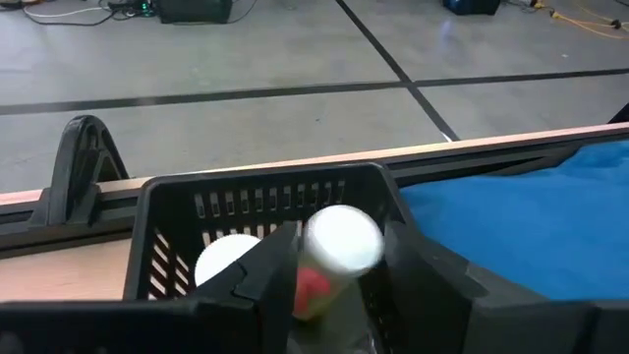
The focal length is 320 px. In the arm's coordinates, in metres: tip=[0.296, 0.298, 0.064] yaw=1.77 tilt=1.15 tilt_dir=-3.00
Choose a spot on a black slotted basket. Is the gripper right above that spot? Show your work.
Black slotted basket: pixel (173, 226)
Spot straight below the gripper: (322, 311)
Gap right in the picture ≈ -0.071 m
Gap up in the picture ≈ 0.022 m
Picture right, in the arm's axes = (cos(yaw), sin(yaw)) = (cos(1.77), sin(1.77)) = (-0.198, 0.980)
Picture up, in the arm's axes = (-sin(yaw), cos(yaw)) = (-0.980, -0.198)
Move = gap right × picture right + gap up × picture up = -0.071 × (-0.198, 0.980) + 0.022 × (-0.980, -0.198) = (-0.008, -0.074) m
Target = tip + move = (0.296, 0.298) + (-0.008, -0.074) = (0.288, 0.224) m
Distance to move = √((-0.008)² + (-0.074)²) = 0.074 m
Lined up (within 0.02 m)? 0.074 ≥ 0.02, so no
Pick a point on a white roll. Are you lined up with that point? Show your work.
White roll: pixel (338, 241)
Spot straight below the gripper: (322, 311)
Gap right in the picture ≈ -0.005 m (measured in the arm's xy plane; from this camera angle, the point appears right of the landing spot)
Gap up in the picture ≈ -0.009 m (measured in the arm's xy plane; from this camera angle, the point appears above the landing spot)
Picture right, in the arm's axes = (cos(yaw), sin(yaw)) = (cos(1.77), sin(1.77)) = (-0.198, 0.980)
Picture up, in the arm's axes = (-sin(yaw), cos(yaw)) = (-0.980, -0.198)
Move = gap right × picture right + gap up × picture up = -0.005 × (-0.198, 0.980) + (-0.009) × (-0.980, -0.198) = (0.010, -0.003) m
Target = tip + move = (0.296, 0.298) + (0.010, -0.003) = (0.306, 0.295) m
Distance to move = √(0.010² + (-0.003)²) = 0.010 m
Lined up (within 0.02 m)? 0.010 < 0.02, so yes
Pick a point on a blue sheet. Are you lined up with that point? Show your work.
Blue sheet: pixel (532, 216)
Spot straight below the gripper: (322, 311)
Gap right in the picture ≈ 0.086 m
Gap up in the picture ≈ 0.023 m
Picture right, in the arm's axes = (cos(yaw), sin(yaw)) = (cos(1.77), sin(1.77)) = (-0.198, 0.980)
Picture up, in the arm's axes = (-sin(yaw), cos(yaw)) = (-0.980, -0.198)
Move = gap right × picture right + gap up × picture up = 0.086 × (-0.198, 0.980) + 0.023 × (-0.980, -0.198) = (-0.040, 0.080) m
Target = tip + move = (0.296, 0.298) + (-0.040, 0.080) = (0.256, 0.378) m
Distance to move = √((-0.040)² + 0.080²) = 0.089 m
Lined up (within 0.02 m)? 0.089 ≥ 0.02, so no
